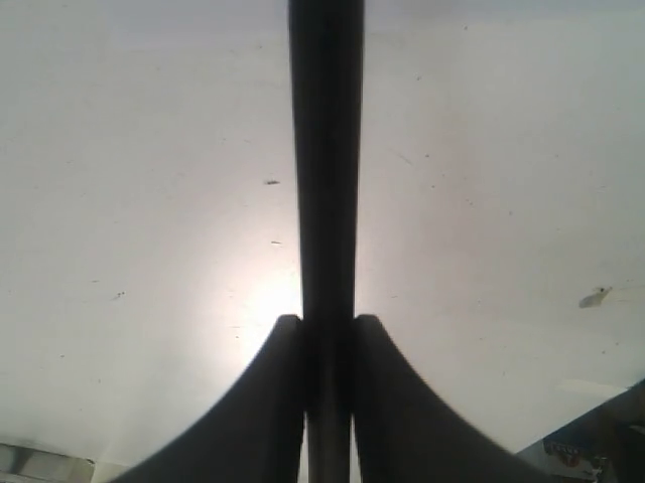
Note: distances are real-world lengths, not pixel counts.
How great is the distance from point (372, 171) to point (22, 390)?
48.3 centimetres

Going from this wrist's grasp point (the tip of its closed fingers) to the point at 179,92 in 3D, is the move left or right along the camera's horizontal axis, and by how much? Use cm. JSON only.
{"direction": "left", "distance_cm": 4.7}

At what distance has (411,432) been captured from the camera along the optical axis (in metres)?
0.07

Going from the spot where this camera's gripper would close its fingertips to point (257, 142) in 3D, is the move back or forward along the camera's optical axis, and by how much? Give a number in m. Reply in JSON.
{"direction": "forward", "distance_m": 0.052}

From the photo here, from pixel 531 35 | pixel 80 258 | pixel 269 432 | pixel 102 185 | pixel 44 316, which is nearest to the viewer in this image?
pixel 269 432

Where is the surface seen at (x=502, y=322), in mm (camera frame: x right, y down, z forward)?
(89, 51, 245)

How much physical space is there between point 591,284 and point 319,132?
0.569 ft

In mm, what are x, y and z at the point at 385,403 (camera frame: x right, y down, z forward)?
(10, 29, 79)

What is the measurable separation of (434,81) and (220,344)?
9.34 inches

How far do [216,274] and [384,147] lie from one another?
0.12 meters

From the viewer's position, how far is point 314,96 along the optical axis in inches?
3.20

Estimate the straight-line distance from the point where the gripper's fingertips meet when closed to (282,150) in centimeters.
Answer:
7.9

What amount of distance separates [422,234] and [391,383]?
0.391 ft

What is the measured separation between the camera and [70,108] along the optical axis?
173 mm

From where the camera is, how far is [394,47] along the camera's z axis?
5.32 inches

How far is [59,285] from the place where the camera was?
0.29 m

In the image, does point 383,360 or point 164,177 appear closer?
point 383,360

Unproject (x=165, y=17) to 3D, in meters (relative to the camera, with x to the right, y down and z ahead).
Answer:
(-0.043, -0.056, 0.139)

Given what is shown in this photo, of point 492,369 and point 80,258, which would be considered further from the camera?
point 492,369

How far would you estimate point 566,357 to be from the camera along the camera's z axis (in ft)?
0.87

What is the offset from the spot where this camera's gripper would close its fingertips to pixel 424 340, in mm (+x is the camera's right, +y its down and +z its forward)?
(55, 35, 153)

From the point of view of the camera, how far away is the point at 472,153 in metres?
0.16

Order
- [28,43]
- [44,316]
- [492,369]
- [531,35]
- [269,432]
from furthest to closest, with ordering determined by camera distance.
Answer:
[44,316], [492,369], [28,43], [531,35], [269,432]

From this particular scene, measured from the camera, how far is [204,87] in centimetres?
15.6

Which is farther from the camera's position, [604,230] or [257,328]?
[257,328]

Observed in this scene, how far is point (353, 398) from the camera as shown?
0.11m

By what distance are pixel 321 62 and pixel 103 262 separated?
0.707 ft
